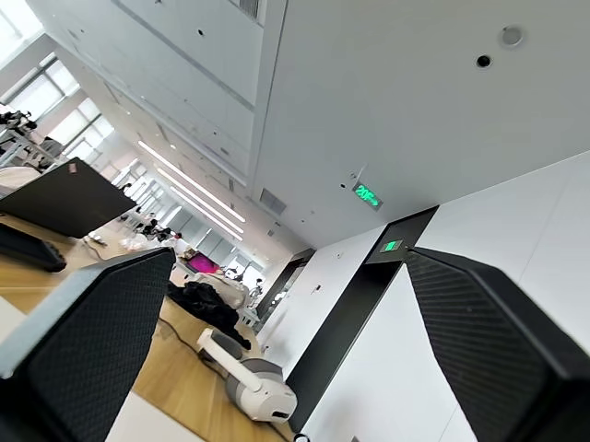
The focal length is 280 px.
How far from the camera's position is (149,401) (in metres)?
0.40

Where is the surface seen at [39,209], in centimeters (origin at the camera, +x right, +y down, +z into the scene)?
(-69.2, -7.9, 76.1)

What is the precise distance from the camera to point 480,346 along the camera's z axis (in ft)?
0.21

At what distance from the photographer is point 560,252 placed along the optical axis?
1119mm

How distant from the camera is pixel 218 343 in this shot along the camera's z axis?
68.2cm

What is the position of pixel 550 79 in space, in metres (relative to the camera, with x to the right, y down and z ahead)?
(1.141, -0.702, 1.216)

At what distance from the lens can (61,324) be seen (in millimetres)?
54

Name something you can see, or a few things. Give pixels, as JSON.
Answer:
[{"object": "ceiling", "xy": [387, 83]}, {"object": "green sign", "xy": [368, 193]}]

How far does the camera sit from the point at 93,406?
6.2 centimetres

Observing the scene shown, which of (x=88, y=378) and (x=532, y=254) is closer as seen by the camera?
(x=88, y=378)

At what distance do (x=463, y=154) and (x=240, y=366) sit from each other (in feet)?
6.08

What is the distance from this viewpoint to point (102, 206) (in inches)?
35.27

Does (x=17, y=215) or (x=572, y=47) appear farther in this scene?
(x=572, y=47)

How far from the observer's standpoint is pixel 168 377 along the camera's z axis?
1.652ft

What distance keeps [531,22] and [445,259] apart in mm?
1634

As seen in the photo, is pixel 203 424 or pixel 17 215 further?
pixel 17 215

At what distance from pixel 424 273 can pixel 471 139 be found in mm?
1964

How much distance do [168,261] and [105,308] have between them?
0.103ft
